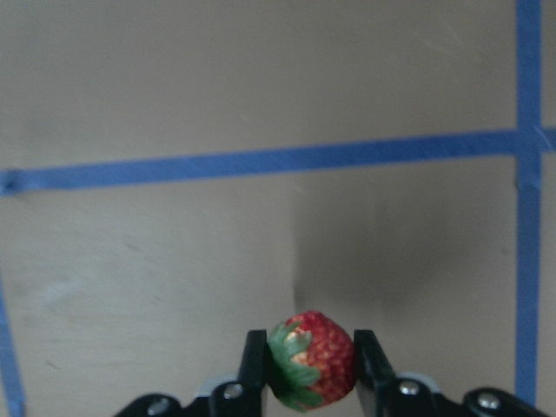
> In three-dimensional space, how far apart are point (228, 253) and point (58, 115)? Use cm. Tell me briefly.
Going straight from point (228, 253) to point (58, 115) covers 9.2 centimeters.
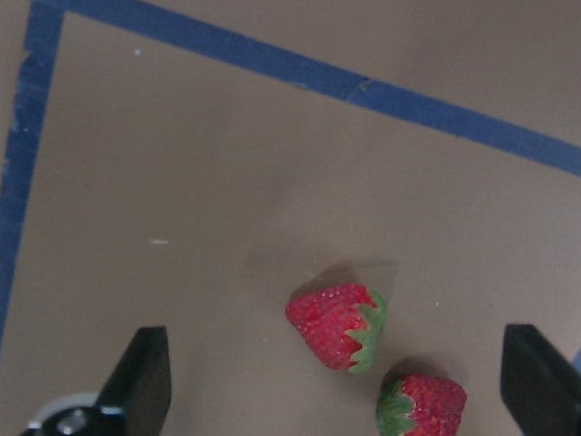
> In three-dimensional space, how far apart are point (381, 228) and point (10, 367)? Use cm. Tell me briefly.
Going straight from point (381, 228) to point (10, 367) covers 15.3 centimeters.
